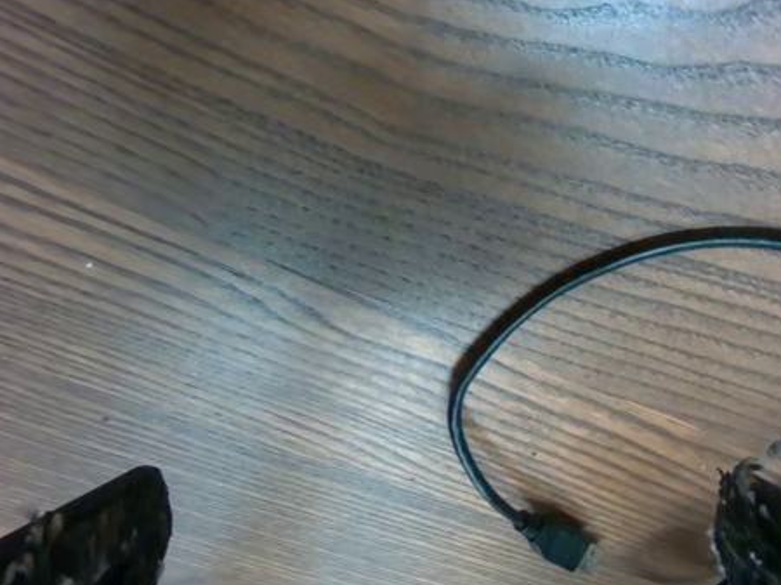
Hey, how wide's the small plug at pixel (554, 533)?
Somewhere near 1.8 cm.

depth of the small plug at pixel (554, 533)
Its depth is about 21.9 cm.

